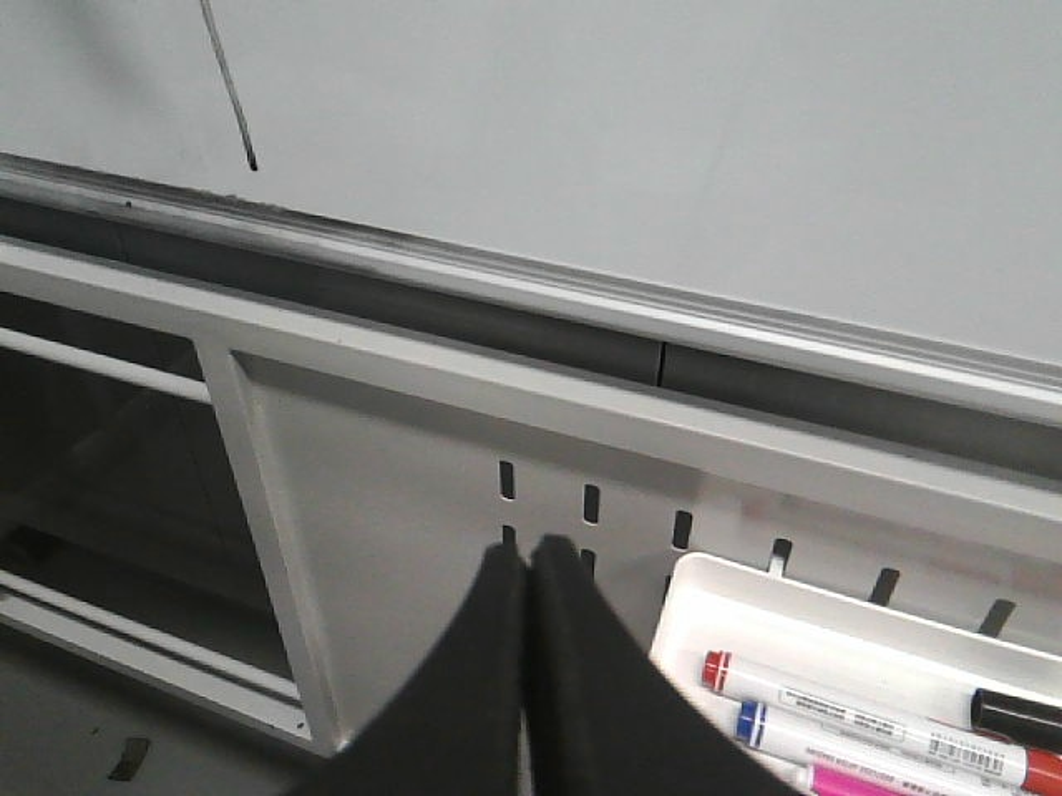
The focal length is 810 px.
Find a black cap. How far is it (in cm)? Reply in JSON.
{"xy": [1031, 722], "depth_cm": 30.7}
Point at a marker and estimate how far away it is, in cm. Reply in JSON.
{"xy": [1034, 770], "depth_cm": 29.3}
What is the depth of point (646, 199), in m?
0.255
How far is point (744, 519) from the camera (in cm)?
33.1
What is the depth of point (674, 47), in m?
0.225
